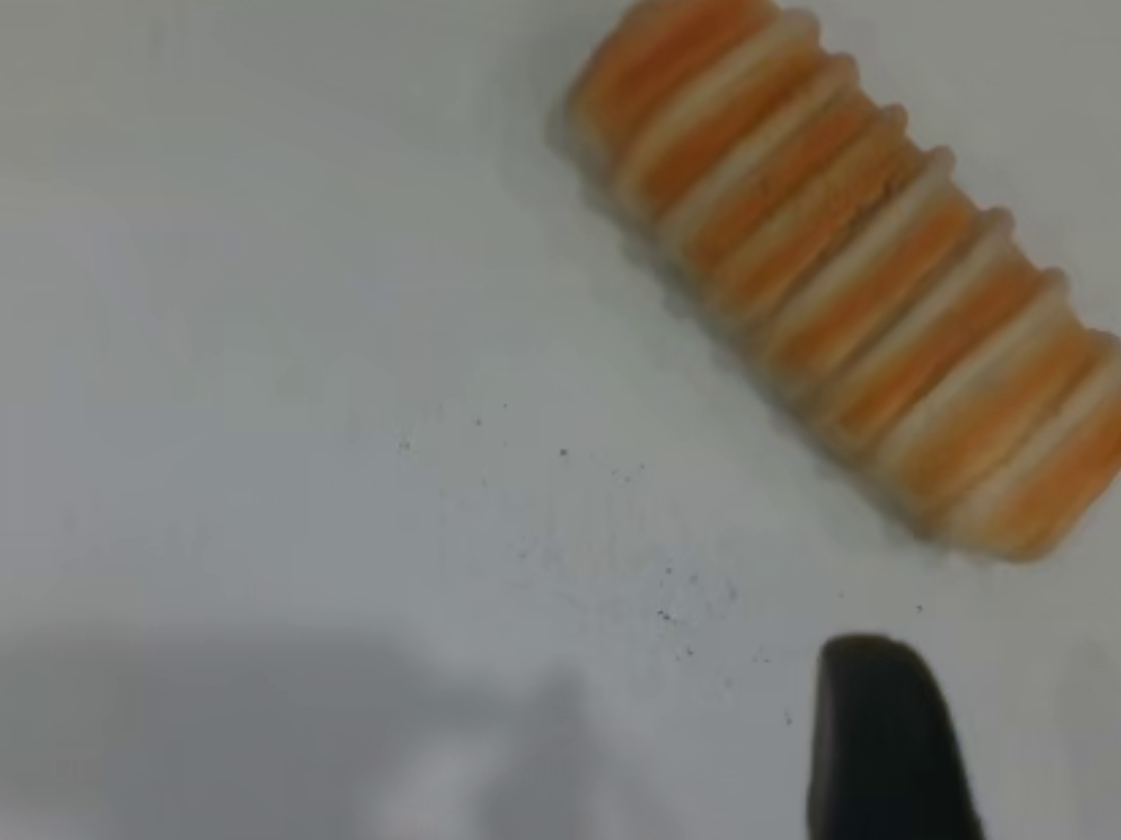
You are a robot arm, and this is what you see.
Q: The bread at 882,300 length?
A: 131 mm
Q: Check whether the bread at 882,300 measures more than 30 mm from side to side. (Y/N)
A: Y
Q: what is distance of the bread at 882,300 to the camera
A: 314 mm
